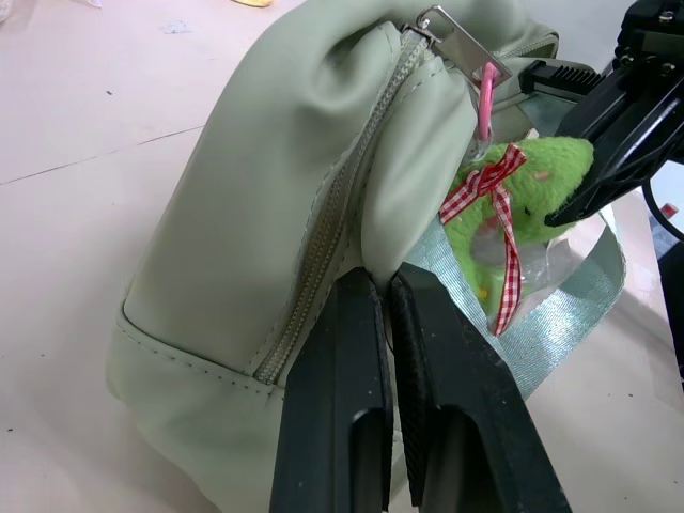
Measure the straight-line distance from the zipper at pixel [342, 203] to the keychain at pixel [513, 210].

I'd say 0.067 metres.

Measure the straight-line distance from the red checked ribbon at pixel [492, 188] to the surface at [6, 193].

I'd say 0.216 metres.

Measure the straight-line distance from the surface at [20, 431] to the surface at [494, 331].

I'd say 0.158 metres.

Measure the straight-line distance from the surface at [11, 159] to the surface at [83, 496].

I'd say 0.173 metres.

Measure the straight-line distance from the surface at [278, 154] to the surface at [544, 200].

I'd say 0.087 metres.

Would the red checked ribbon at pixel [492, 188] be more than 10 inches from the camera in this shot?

nope

